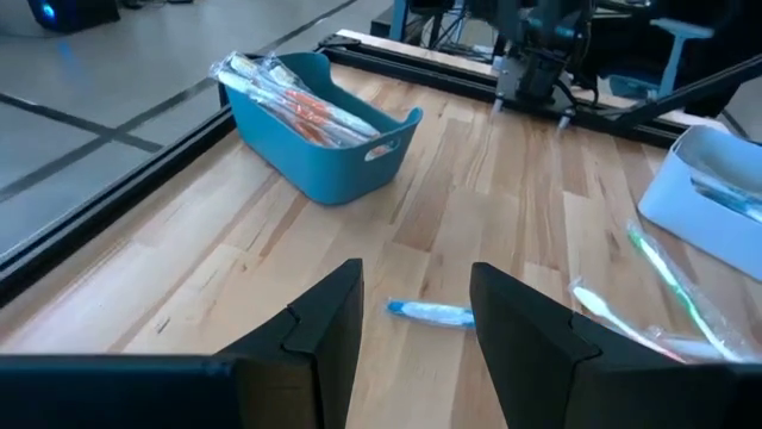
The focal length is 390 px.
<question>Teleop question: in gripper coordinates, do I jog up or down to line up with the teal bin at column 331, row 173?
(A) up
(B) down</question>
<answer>B</answer>
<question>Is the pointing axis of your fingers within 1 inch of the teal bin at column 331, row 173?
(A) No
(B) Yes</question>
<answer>A</answer>
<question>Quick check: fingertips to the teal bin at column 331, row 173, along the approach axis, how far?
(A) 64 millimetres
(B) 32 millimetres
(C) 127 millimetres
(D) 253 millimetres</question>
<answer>D</answer>
